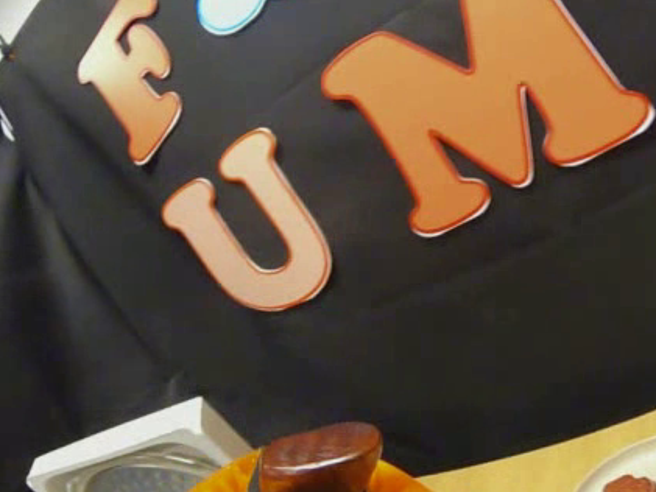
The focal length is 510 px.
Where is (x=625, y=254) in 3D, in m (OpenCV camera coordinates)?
(0.402, 0.016, 0.594)

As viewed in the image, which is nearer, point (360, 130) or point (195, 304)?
point (360, 130)

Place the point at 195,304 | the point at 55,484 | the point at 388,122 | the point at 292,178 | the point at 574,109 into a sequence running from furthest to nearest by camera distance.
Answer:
the point at 195,304
the point at 292,178
the point at 388,122
the point at 574,109
the point at 55,484

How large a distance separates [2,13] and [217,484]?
4.989 ft

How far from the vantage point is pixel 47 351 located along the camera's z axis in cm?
87.0

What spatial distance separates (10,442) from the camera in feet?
2.28

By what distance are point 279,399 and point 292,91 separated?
2.204ft

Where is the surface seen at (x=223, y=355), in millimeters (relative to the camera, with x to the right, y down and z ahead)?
(-214, 260, 1004)

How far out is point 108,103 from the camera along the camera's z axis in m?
0.93

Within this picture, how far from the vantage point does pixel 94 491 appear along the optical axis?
375 millimetres

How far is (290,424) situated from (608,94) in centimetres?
89.7

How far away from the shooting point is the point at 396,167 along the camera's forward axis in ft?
2.30

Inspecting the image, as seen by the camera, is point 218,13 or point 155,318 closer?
point 218,13

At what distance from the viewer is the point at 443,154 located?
661 mm

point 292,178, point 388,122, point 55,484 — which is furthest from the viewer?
point 292,178

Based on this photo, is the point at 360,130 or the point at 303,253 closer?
the point at 360,130

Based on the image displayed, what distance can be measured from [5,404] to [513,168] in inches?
37.20

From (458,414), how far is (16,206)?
3.523ft

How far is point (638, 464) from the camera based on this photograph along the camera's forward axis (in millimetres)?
466

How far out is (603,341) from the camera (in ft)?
2.10

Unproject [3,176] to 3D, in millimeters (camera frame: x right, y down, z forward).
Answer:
(-794, -189, 1039)

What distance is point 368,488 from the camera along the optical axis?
0.11m
